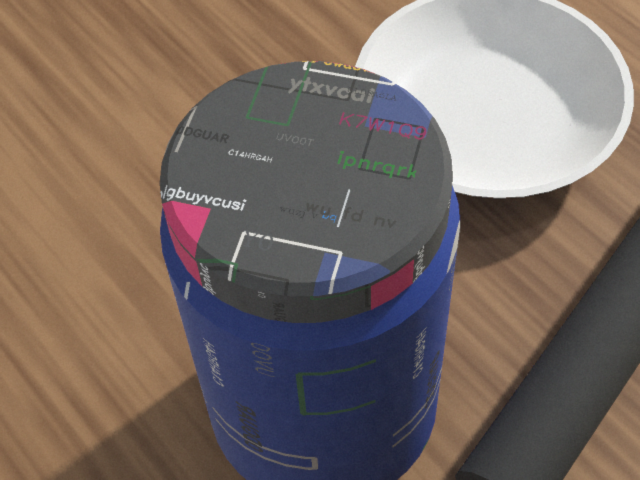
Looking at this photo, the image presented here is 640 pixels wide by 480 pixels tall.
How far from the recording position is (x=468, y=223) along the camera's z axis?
1.215 ft

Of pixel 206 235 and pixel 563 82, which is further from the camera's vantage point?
pixel 563 82

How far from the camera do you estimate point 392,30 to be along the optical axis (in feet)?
1.309

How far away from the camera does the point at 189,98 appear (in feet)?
1.331

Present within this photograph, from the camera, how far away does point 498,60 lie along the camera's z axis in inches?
15.95

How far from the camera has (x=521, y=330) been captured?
1.139 ft

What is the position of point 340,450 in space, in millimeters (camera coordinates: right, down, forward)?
(5, 54, 279)

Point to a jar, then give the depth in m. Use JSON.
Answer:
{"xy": [313, 268], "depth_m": 0.220}

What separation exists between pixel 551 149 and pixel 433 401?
0.401 feet

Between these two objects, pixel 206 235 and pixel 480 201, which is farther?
pixel 480 201

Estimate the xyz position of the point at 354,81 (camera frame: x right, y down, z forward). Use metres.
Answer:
(0.008, -0.036, 0.247)

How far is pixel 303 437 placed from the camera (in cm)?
27.1

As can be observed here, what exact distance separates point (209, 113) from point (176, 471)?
128mm

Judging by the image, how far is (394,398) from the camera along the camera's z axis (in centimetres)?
26.6

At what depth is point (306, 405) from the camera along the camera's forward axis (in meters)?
0.255

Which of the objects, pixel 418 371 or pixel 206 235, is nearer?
pixel 206 235

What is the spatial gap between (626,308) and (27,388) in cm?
18.5

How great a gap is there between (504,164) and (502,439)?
11.3 centimetres
